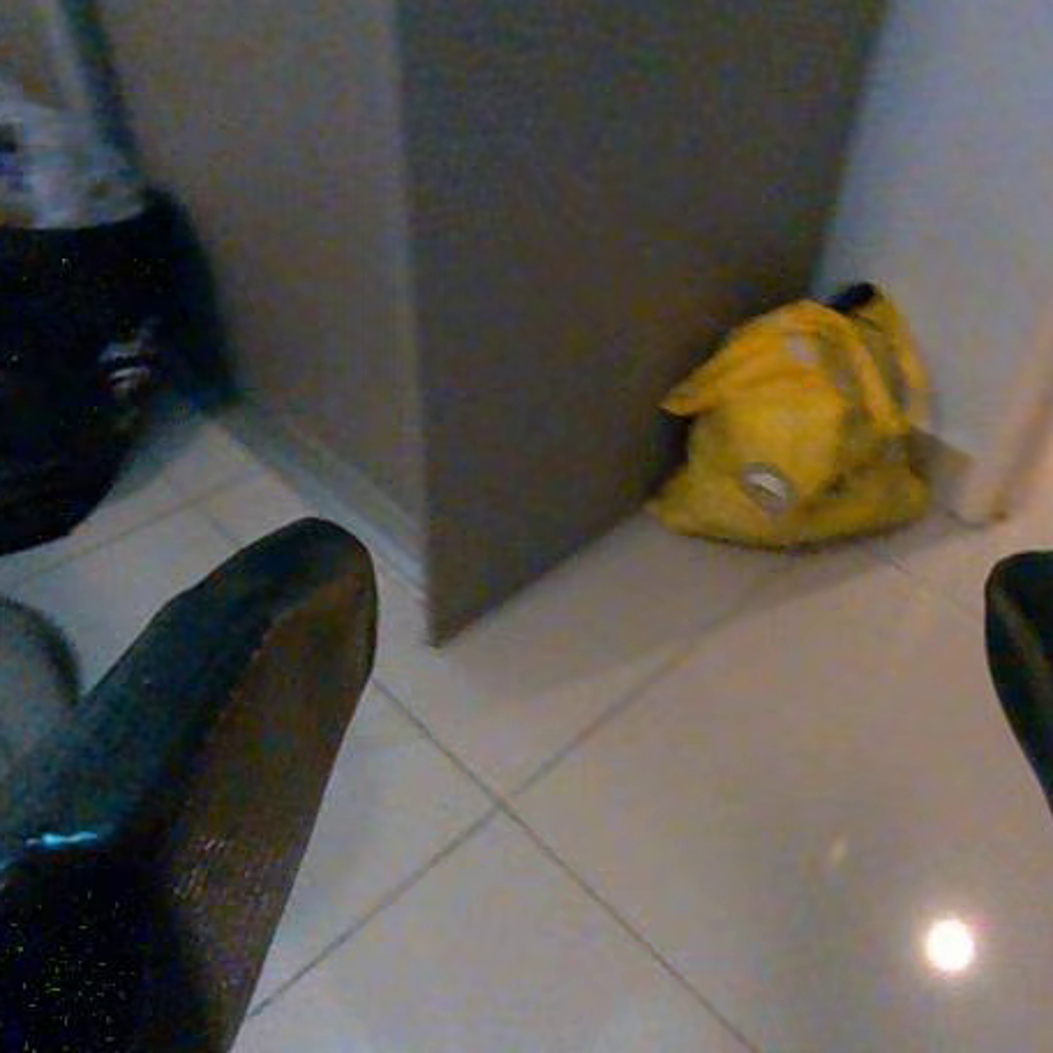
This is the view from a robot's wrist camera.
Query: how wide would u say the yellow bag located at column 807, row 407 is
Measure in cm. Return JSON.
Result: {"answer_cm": 26.2}
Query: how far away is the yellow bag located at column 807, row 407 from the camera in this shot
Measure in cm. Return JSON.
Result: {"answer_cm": 91.1}
